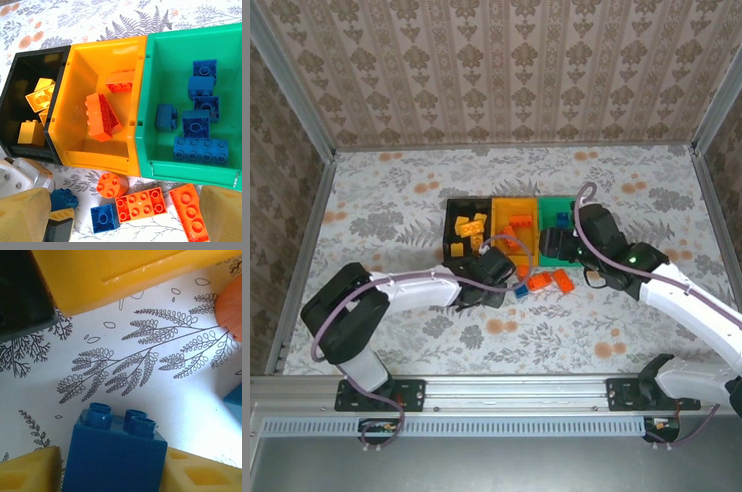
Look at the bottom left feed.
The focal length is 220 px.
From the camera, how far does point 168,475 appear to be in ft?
0.236

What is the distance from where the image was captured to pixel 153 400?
103 mm

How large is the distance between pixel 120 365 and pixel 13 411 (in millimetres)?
55

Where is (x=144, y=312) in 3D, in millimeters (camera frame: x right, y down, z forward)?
(11, -27, 103)

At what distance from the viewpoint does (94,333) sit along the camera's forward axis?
0.101 meters

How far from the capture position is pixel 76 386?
0.100m

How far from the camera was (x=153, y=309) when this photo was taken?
103mm

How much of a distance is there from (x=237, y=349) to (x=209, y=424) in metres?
0.038

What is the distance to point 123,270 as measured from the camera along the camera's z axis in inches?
2.59

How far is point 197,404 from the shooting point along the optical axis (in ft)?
0.344

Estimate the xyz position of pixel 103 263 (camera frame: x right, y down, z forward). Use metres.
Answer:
(-0.005, -0.031, 0.062)

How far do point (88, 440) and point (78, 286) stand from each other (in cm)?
4.8

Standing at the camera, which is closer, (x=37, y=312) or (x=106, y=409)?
(x=37, y=312)

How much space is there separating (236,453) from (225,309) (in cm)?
6.7

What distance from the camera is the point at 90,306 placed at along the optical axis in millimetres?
71

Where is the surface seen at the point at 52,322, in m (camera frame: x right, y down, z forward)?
(-0.023, -0.017, 0.073)

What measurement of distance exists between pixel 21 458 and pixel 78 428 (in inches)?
1.03

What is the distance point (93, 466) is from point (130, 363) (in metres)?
0.049

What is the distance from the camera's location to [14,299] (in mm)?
61

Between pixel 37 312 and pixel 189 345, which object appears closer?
pixel 37 312

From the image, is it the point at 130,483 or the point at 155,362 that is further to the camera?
the point at 155,362
